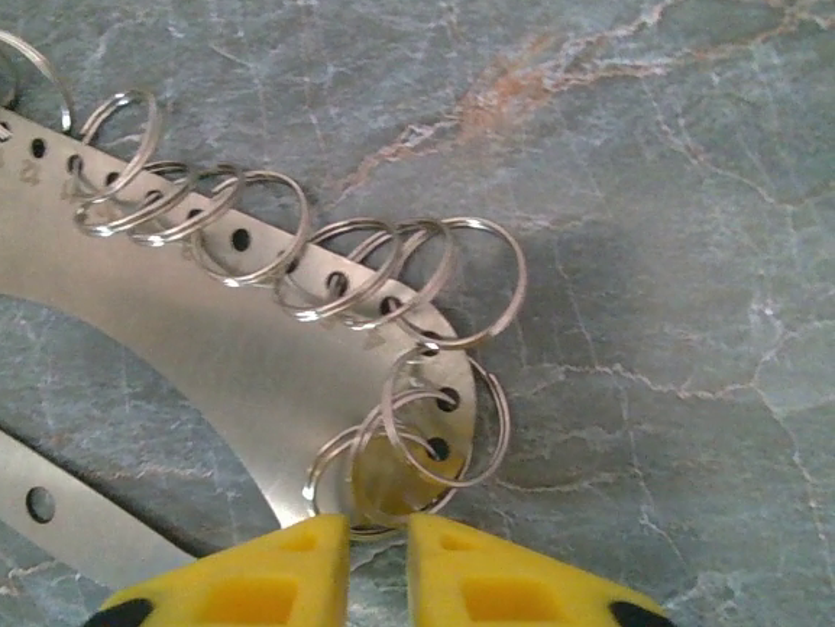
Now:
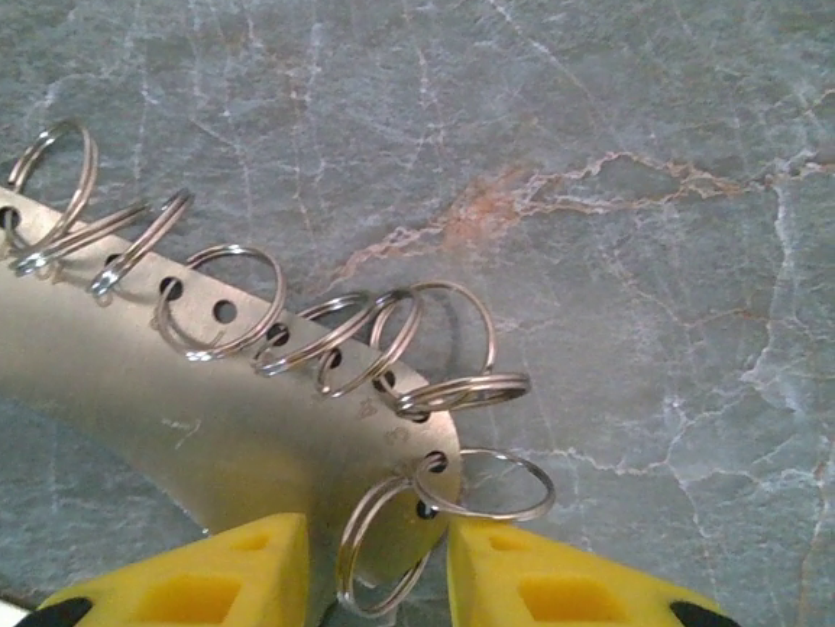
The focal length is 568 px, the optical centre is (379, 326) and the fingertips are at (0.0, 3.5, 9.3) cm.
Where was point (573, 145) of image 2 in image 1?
out of view
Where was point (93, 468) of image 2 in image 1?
[152, 375]
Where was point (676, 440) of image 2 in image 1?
[768, 358]
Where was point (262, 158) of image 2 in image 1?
[274, 73]
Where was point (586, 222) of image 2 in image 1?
[639, 88]
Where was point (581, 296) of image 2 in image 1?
[631, 181]
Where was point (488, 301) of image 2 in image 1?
[512, 200]
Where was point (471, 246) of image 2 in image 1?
[491, 136]
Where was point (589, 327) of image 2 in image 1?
[643, 219]
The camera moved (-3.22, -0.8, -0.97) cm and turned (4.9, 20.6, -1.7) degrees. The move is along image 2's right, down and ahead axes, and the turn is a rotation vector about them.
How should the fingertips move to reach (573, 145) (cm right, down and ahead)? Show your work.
Same point in image 1: out of view, so can't triangulate
Estimated depth ≈ 10.8 cm
Right of the camera = (x - centre x) × depth / focal length = (573 - 379) × 10.8 / 568 = 3.7 cm
Down from the camera = (y - centre y) × depth / focal length = (145 - 326) × 10.8 / 568 = -3.4 cm
Offset = (right, down, depth) - fingertips = (3.7, -3.4, 10.8) - (0.0, 3.5, 9.3) = (3.7, -6.9, 1.5) cm
Between the fingers? no
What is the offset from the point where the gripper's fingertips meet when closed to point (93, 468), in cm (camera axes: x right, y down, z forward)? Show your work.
Same point in image 1: (152, 375)
Lens distortion: small
Without the rotation = (152, 375) rotated by (-4.9, -20.6, 1.7) degrees = (-148, 432)
Shift in x = -148 - 93 = -241 px
Pixels from centre = -148 - 379 = -527 px
Depth = (focal length × move right - pixels from centre × move ahead) / shift = (568 × (-3.22) - (-527) × (-0.97)) / (-241) = (-1828.96 - 511.19) / (-241) = -2340.15 / (-241) = 9.7 cm
Right of the camera = (x - centre x) × depth / focal length = (93 - 379) × 9.7 / 568 = -4.9 cm
Down from the camera = (y - centre y) × depth / focal length = (468 - 326) × 9.7 / 568 = 2.4 cm
Offset = (right, down, depth) - fingertips = (-4.9, 2.4, 9.7) - (0.0, 3.5, 9.3) = (-4.9, -1.1, 0.4) cm
Between the fingers? maybe
